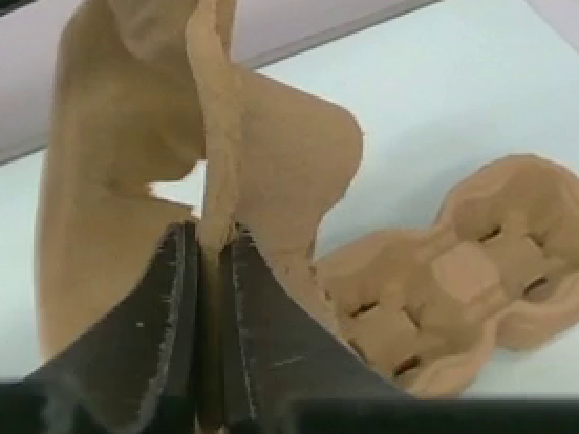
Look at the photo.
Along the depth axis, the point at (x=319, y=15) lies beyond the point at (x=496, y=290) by 0.26 metres.
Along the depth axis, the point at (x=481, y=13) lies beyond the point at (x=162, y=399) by 0.71 metres.
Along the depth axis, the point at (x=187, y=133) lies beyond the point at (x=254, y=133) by 0.05 metres.
